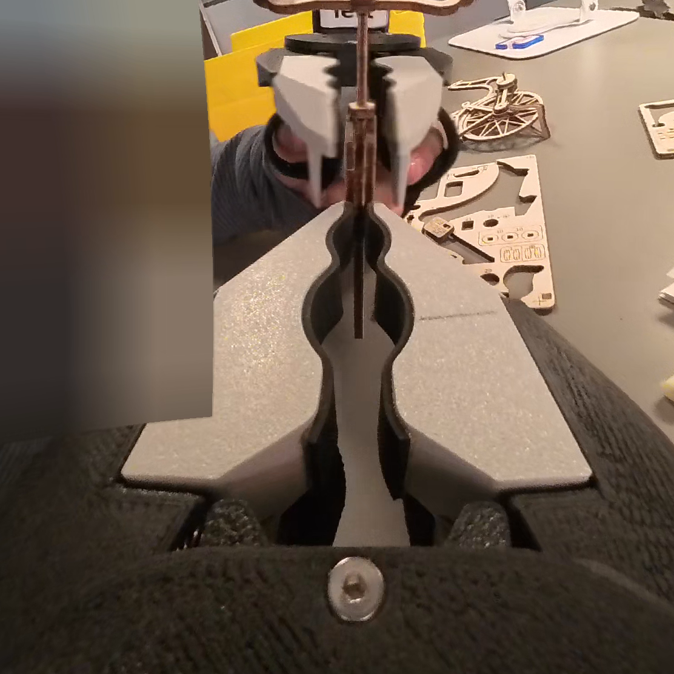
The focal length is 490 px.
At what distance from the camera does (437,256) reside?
0.105 metres

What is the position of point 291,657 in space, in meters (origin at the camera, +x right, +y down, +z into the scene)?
(-0.004, 0.028, 0.052)

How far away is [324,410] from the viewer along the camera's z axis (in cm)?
8.0

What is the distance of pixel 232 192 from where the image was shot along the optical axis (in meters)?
0.327

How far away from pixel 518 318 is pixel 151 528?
6.7 centimetres

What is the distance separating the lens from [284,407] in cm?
7.8

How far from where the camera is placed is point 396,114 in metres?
0.151

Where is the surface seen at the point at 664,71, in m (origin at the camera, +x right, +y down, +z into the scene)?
(0.289, -0.235, 0.376)

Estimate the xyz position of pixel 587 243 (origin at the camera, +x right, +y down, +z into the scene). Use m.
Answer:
(0.138, -0.054, 0.253)

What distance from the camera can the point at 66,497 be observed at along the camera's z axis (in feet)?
0.228

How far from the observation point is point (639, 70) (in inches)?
15.50

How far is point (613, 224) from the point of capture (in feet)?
0.844

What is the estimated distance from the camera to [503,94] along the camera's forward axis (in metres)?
0.382

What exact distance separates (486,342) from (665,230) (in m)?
0.222
